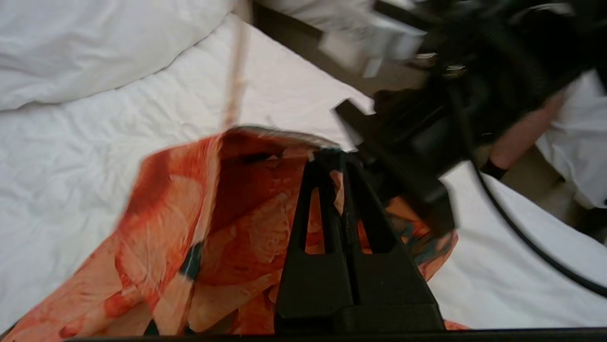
- the point at [33, 223] camera range: 490 millimetres.
- depth of the point at [516, 292]: 463 millimetres.
- sensor-to-point at [50, 60] distance: 645 millimetres.
- camera range to the point at [11, 153]: 583 millimetres.
- estimated 3D distance, the point at [50, 60] to the point at [477, 274]: 913 millimetres.
